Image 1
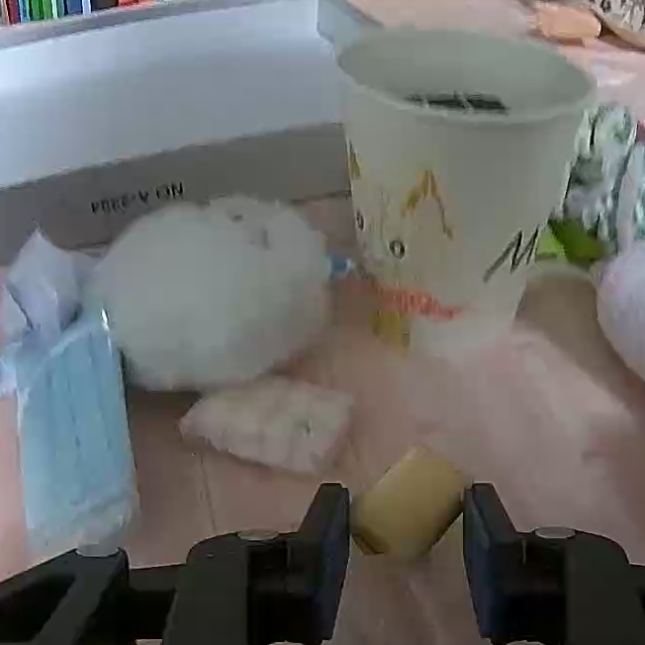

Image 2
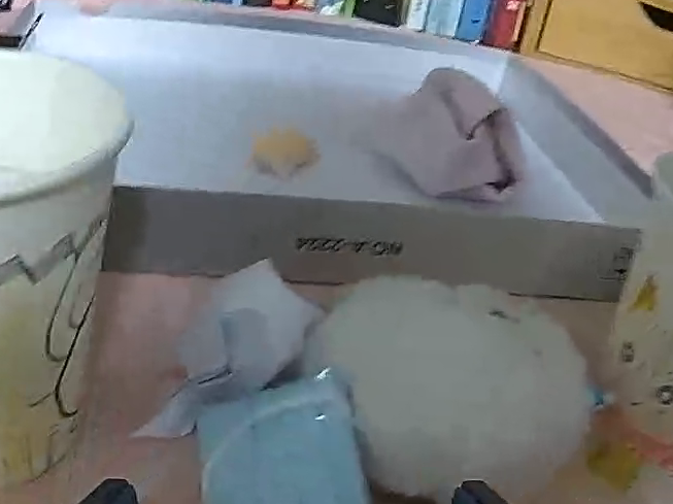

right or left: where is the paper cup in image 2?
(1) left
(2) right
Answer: 1
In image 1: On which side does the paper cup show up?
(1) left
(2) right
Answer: 2
